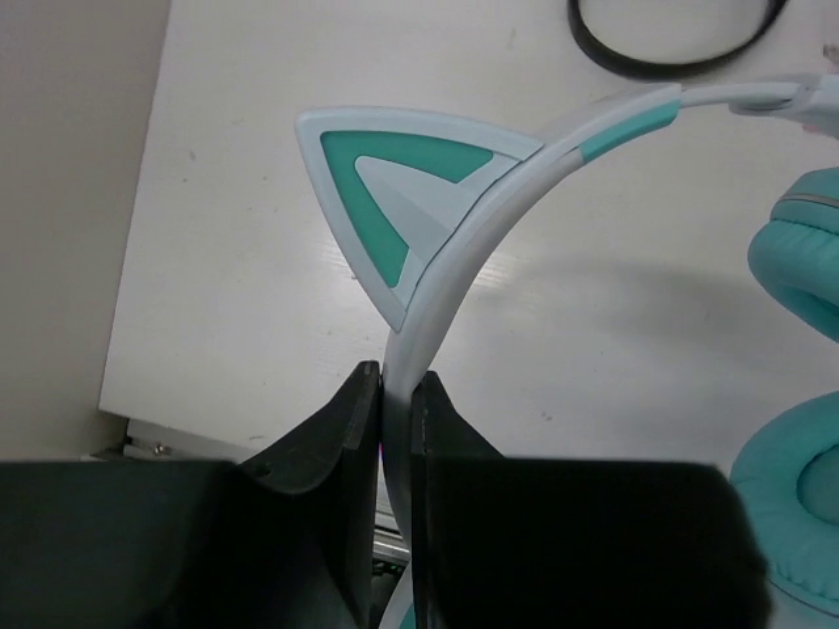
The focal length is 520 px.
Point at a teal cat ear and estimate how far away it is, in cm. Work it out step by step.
Pixel: (397, 176)
Edge pixels: (308, 112), (457, 228)
Size in the image = sqrt((457 - 308)^2 + (228 - 112)^2) = 189 px
Actual size: about 4.5 cm
Distance = focal length * actual size / size in the image = 520 * 4.5 / 189 = 12.4 cm
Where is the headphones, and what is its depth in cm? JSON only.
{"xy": [421, 190], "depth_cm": 12.1}
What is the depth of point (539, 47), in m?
0.40
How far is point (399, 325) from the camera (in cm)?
12.8
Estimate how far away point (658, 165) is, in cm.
38.9
